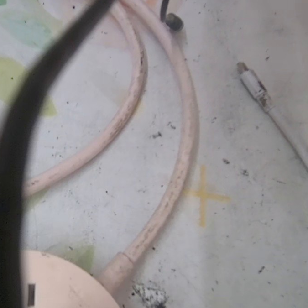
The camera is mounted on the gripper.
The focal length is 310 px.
**Question:** Next, the distance between the counter seen at (261, 255) and the spot at pixel (274, 127). Reply in plain English.
**Answer:** As the crow flies, the counter seen at (261, 255) to the spot at pixel (274, 127) is 3.0 in.

**Question:** Next, the distance between the spot at pixel (161, 265) and the spot at pixel (122, 22). Reply in plain English.
**Answer:** As the crow flies, the spot at pixel (161, 265) to the spot at pixel (122, 22) is 5.5 in.

**Question:** Next, the distance between the spot at pixel (307, 245) and the spot at pixel (130, 114). Reply in plain English.
**Answer:** As the crow flies, the spot at pixel (307, 245) to the spot at pixel (130, 114) is 4.6 in.

**Question:** Next, the distance between the spot at pixel (175, 66) and the spot at pixel (231, 154). Reply in plain English.
**Answer:** As the crow flies, the spot at pixel (175, 66) to the spot at pixel (231, 154) is 2.4 in.

**Question:** What is the depth value of the spot at pixel (130, 114)? Reply in plain English.
**Answer:** The spot at pixel (130, 114) is at a depth of 7.3 in.

